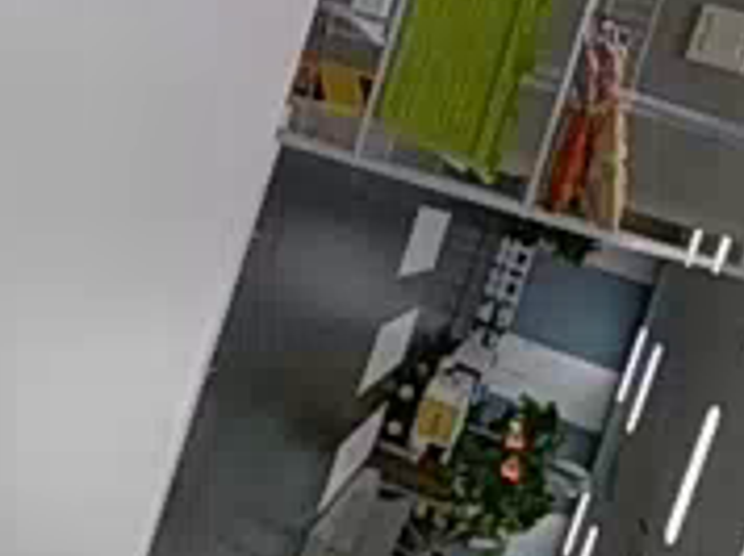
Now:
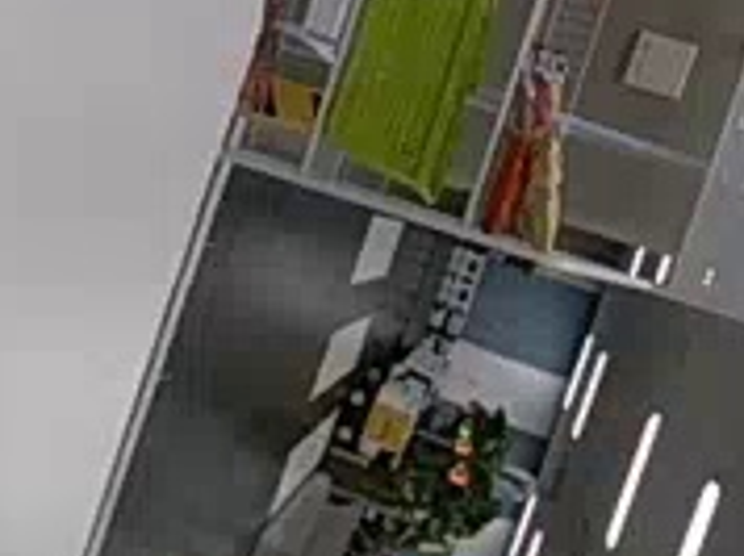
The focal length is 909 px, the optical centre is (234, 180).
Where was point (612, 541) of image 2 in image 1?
[671, 538]
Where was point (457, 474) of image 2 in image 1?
[509, 469]
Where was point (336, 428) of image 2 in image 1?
[385, 422]
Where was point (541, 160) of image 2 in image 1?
[605, 135]
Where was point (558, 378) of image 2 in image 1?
[610, 371]
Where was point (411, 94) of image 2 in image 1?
[467, 69]
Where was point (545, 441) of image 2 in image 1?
[598, 435]
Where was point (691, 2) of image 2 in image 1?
out of view
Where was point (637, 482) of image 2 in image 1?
[696, 479]
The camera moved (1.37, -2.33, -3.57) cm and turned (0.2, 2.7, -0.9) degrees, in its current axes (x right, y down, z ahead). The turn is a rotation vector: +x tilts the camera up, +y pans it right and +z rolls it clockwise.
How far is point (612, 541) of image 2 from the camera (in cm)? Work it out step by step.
In image 1: (671, 538)
Lens distortion: small
Corrected for the turn = (671, 538) rotated by (-0.2, -2.7, 0.9) degrees = (614, 540)
Parallax in x = 614 - 612 = 2 px, too small to triangulate
Depth ~ 743.9 cm
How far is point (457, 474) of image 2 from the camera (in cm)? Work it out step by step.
In image 1: (509, 469)
Lens distortion: small
Corrected for the turn = (509, 469) rotated by (-0.2, -2.7, 0.9) degrees = (459, 473)
Parallax in x = 459 - 457 = 2 px, too small to triangulate
Depth ~ 880.5 cm
